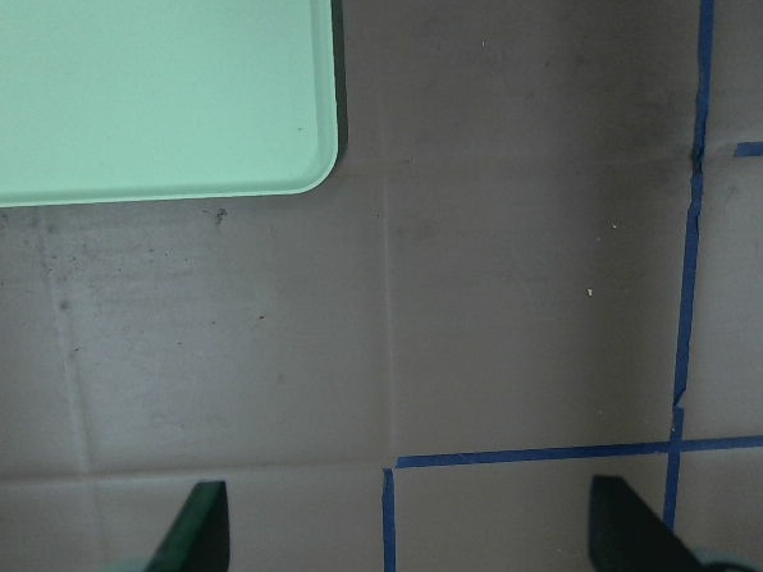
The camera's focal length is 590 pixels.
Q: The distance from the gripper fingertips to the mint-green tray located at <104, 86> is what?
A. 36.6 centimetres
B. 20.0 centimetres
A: A.
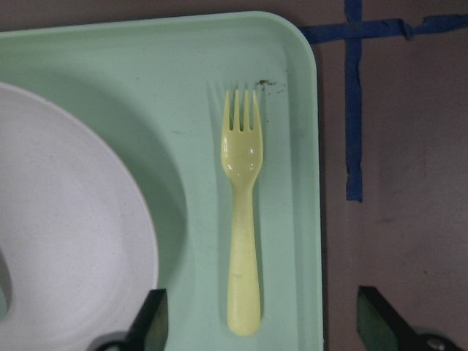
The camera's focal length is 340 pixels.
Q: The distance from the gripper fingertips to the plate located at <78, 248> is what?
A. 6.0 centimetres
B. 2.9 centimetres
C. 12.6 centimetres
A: C.
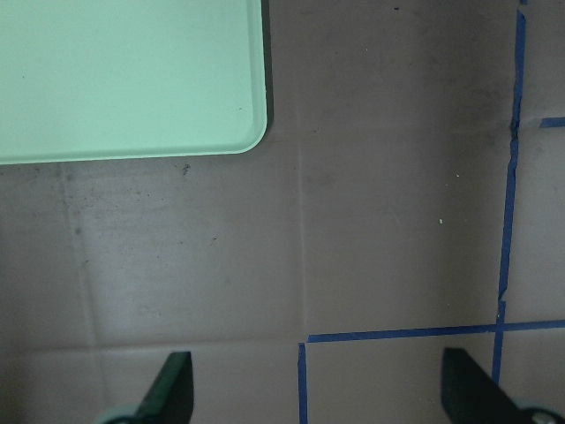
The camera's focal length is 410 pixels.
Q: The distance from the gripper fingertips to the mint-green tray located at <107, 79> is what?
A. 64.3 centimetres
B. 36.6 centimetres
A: B.
